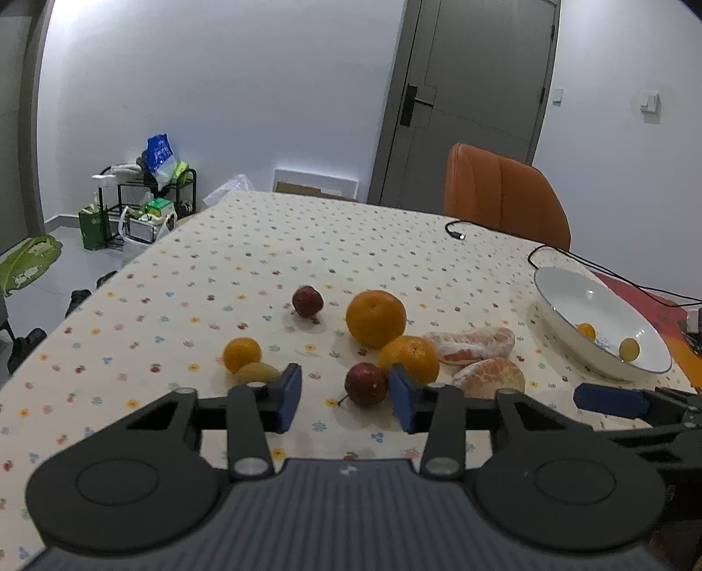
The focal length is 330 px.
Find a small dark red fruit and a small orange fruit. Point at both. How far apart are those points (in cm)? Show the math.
Small dark red fruit: at (308, 302), depth ≈ 24.5 cm
Small orange fruit: at (410, 352), depth ≈ 18.8 cm
Offset in the image plane ≈ 7.2 cm
Depth offset = 24.5 − 18.8 = 5.7 cm
Straight-line distance = √(offset in the image plane² + depth offset²) = √(7.2² + 5.7²) = 9.2 cm
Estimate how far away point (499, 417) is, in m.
0.08
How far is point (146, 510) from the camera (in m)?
0.04
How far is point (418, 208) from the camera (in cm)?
173.5
